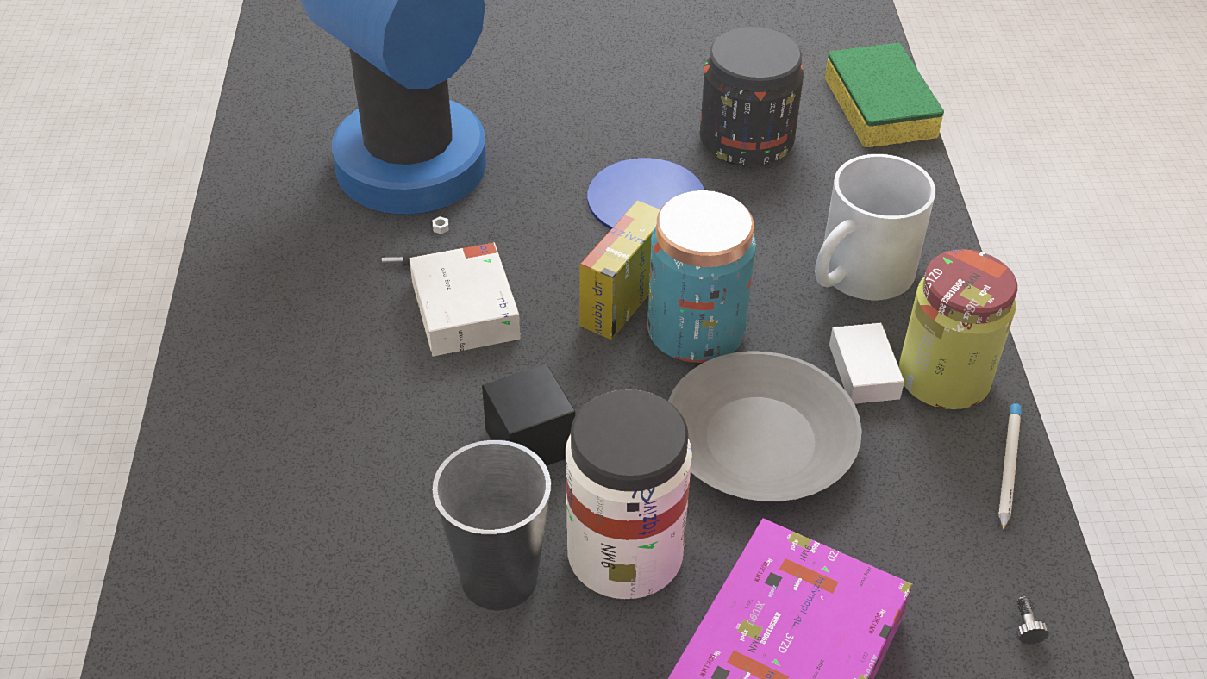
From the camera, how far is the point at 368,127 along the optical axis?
114.0 cm

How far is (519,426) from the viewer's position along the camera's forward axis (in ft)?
3.074

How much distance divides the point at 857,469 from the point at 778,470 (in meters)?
0.058

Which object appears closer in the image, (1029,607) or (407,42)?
(1029,607)

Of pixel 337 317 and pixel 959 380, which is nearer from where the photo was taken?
pixel 959 380

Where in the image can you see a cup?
(494, 502)

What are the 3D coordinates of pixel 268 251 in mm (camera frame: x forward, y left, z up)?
(1131, 277, 73)

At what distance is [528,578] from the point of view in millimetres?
879

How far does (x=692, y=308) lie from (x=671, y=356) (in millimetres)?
59

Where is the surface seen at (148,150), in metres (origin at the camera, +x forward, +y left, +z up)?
(2.205, 0.734, 0.305)

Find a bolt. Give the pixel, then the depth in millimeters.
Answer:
(1030, 626), 868 millimeters

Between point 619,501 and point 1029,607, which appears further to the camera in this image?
point 1029,607

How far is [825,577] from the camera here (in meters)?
0.864

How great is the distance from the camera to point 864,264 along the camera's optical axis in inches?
42.19

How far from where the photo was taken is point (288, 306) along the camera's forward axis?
1.086 m

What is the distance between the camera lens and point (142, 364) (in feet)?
6.170

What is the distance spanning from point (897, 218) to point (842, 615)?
332 millimetres

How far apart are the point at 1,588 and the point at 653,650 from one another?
1069mm

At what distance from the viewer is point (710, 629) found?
32.97 inches
